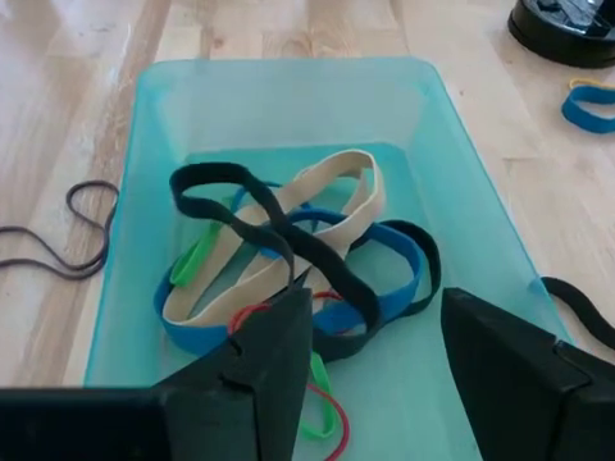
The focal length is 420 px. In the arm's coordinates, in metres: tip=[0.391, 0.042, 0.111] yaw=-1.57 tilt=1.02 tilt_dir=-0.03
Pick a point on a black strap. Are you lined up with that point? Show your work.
Black strap: pixel (561, 290)
Where the gripper would land if it went straight down: (344, 418)
Gap right in the picture ≈ 0.133 m
Gap up in the picture ≈ 0.077 m
Picture right, in the arm's axes = (cos(yaw), sin(yaw)) = (cos(-1.57), sin(-1.57)) = (0.001, -1.000)
Picture up, in the arm's axes = (-sin(yaw), cos(yaw)) = (1.000, 0.001)
Move = gap right × picture right + gap up × picture up = 0.133 × (0.001, -1.000) + 0.077 × (1.000, 0.001) = (0.077, -0.133) m
Target = tip + move = (0.391, 0.042) + (0.077, -0.133) = (0.468, -0.091) m
Distance to move = √(0.077² + (-0.133)²) = 0.154 m
Lined up (within 0.02 m)? 0.154 ≥ 0.02, so no
